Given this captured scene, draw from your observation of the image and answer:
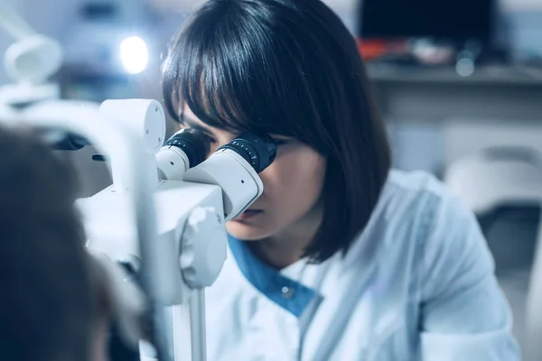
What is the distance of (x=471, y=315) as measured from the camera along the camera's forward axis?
0.97m

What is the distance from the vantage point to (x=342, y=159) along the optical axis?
908 millimetres

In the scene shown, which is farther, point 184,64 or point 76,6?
point 76,6

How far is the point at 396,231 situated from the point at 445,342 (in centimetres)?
19

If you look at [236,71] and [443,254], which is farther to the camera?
[443,254]

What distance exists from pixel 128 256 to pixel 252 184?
227mm

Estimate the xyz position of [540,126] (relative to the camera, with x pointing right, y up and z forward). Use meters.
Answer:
(1.18, 0.24, 2.64)

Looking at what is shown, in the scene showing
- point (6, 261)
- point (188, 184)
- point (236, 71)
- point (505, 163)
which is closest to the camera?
point (6, 261)

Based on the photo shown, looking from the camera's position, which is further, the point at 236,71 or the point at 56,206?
the point at 236,71

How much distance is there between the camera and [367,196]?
975mm

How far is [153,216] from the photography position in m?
0.35

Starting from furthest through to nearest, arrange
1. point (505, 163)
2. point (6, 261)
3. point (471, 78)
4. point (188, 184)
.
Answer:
point (471, 78), point (505, 163), point (188, 184), point (6, 261)

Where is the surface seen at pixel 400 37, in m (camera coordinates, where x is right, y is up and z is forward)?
(0.63, 0.69, 2.93)

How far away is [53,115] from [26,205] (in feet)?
0.26

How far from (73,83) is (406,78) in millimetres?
1526

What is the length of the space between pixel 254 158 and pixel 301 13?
0.27 metres

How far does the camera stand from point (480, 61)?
2814 mm

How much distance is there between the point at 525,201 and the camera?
1.78m

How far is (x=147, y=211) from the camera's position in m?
0.35

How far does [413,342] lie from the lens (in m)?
1.01

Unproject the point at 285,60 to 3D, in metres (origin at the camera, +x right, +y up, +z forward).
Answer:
(0.02, 0.16, 0.83)

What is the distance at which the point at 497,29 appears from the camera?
3.07 meters

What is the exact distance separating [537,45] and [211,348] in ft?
8.91
